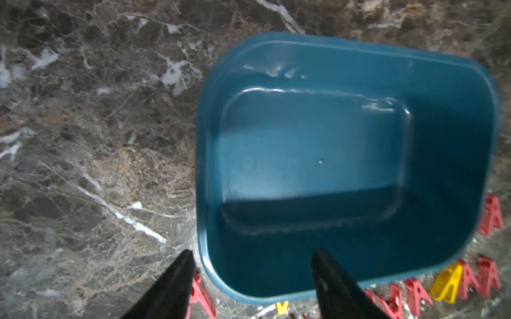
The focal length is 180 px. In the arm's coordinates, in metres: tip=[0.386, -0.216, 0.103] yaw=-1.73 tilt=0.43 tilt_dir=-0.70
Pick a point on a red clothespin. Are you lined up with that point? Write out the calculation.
Red clothespin: at (416, 291)
Where the gripper would land: (232, 201)
Error right in the picture ≈ 0.241 m
Error up in the picture ≈ -0.136 m
Picture right, in the arm's axes = (cos(yaw), sin(yaw)) = (cos(-1.73), sin(-1.73)) = (-0.159, -0.987)
Picture up, in the arm's axes = (-sin(yaw), cos(yaw)) = (0.987, -0.159)
Move = error right * picture right + error up * picture up = 0.241 * (-0.159, -0.987) + (-0.136) * (0.987, -0.159) = (-0.173, -0.216) m
New position = tip + move = (0.386, -0.216) + (-0.173, -0.216) = (0.213, -0.432) m
Distance to move = sqrt((-0.173)^2 + (-0.216)^2) = 0.277 m
Lined up (within 0.02 m)? 0.277 >= 0.02, so no
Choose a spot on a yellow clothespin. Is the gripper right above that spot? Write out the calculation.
Yellow clothespin: at (444, 289)
Where the gripper would land: (232, 201)
Error right in the picture ≈ 0.291 m
Error up in the picture ≈ -0.142 m
Picture right, in the arm's axes = (cos(yaw), sin(yaw)) = (cos(-1.73), sin(-1.73)) = (-0.159, -0.987)
Picture up, in the arm's axes = (-sin(yaw), cos(yaw)) = (0.987, -0.159)
Move = error right * picture right + error up * picture up = 0.291 * (-0.159, -0.987) + (-0.142) * (0.987, -0.159) = (-0.186, -0.265) m
New position = tip + move = (0.386, -0.216) + (-0.186, -0.265) = (0.200, -0.481) m
Distance to move = sqrt((-0.186)^2 + (-0.265)^2) = 0.324 m
Lined up (within 0.02 m)? 0.324 >= 0.02, so no
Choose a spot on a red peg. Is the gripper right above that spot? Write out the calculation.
Red peg: at (464, 285)
Where the gripper would land: (232, 201)
Error right in the picture ≈ 0.332 m
Error up in the picture ≈ -0.144 m
Picture right, in the arm's axes = (cos(yaw), sin(yaw)) = (cos(-1.73), sin(-1.73)) = (-0.159, -0.987)
Picture up, in the arm's axes = (-sin(yaw), cos(yaw)) = (0.987, -0.159)
Move = error right * picture right + error up * picture up = 0.332 * (-0.159, -0.987) + (-0.144) * (0.987, -0.159) = (-0.195, -0.305) m
New position = tip + move = (0.386, -0.216) + (-0.195, -0.305) = (0.191, -0.521) m
Distance to move = sqrt((-0.195)^2 + (-0.305)^2) = 0.362 m
Lined up (within 0.02 m)? 0.362 >= 0.02, so no
